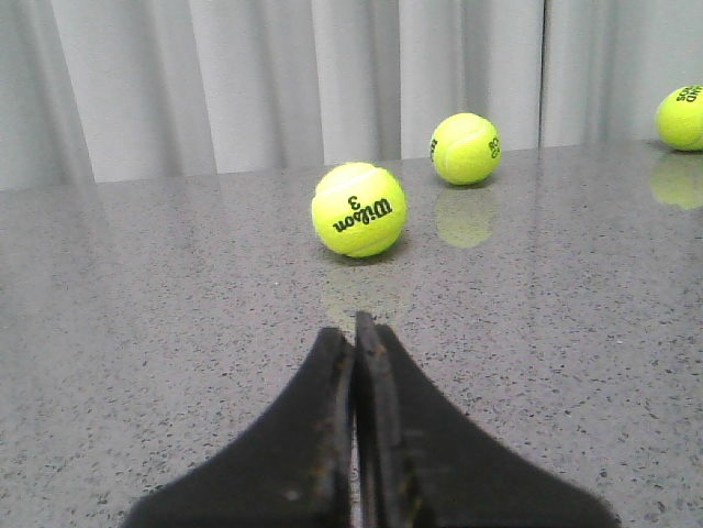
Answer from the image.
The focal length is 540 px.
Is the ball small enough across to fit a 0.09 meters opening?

yes

